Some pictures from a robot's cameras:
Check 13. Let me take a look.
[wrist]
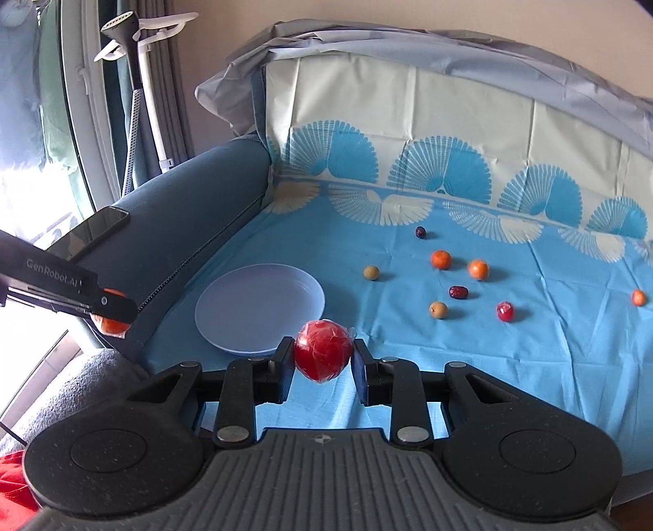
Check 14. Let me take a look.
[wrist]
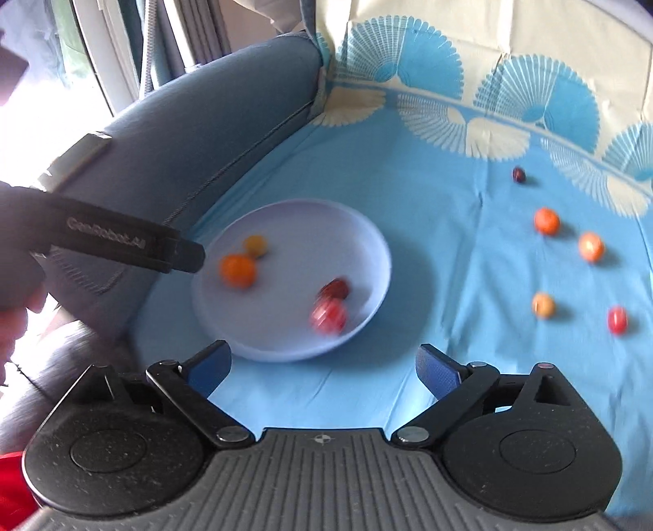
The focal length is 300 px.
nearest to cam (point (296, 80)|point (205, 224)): Point (205, 224)
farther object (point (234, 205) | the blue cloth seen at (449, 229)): Point (234, 205)
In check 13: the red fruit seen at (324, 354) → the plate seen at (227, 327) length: 13.1 inches
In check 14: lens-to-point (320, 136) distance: 19.6 inches
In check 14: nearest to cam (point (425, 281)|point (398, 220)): Point (425, 281)
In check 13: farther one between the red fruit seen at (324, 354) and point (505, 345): Point (505, 345)
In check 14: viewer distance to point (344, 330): 10.4 inches
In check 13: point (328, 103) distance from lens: 27.4 inches
